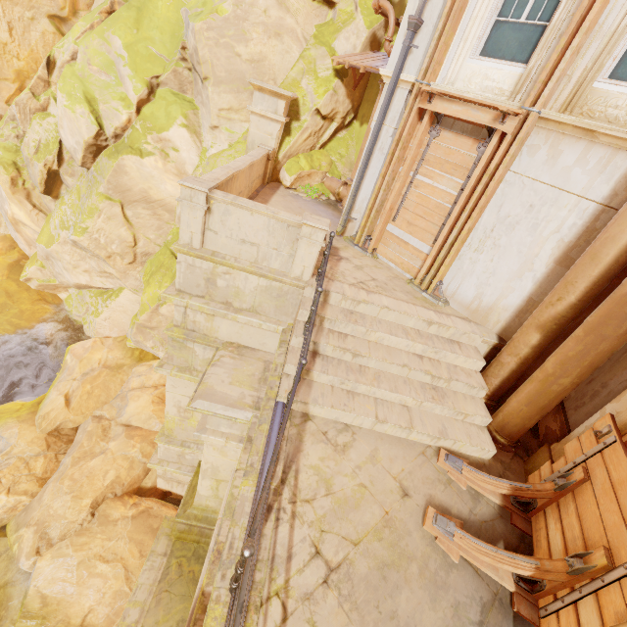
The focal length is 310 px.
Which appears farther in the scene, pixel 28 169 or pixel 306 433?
pixel 28 169

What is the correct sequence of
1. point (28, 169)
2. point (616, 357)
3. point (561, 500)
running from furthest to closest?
point (28, 169)
point (616, 357)
point (561, 500)

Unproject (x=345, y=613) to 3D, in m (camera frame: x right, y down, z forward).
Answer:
(0.31, 2.91, 3.04)

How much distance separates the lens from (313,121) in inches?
404

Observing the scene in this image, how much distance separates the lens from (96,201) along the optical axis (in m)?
11.1

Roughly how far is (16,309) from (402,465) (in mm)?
17583

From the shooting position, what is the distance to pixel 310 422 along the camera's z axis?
4680 millimetres

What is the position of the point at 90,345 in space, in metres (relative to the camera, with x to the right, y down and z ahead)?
(-9.33, 1.33, 13.12)

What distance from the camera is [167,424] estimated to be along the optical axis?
8.49 metres

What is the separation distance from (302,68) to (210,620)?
1302cm

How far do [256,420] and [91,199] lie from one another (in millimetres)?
10846

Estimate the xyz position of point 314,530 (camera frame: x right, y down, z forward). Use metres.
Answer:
(0.02, 2.45, 3.54)

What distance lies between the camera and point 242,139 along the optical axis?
1086cm

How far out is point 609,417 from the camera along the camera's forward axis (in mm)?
4008

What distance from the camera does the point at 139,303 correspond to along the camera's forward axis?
1341 centimetres

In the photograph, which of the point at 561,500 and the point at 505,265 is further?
the point at 505,265

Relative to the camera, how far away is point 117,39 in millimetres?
10250

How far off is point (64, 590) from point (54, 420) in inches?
192

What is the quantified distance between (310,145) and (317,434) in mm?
9802

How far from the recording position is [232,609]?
2611 millimetres

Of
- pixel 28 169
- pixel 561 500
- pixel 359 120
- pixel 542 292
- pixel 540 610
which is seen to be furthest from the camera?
pixel 28 169

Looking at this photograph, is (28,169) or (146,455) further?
(28,169)

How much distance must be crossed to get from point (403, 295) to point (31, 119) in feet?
50.2
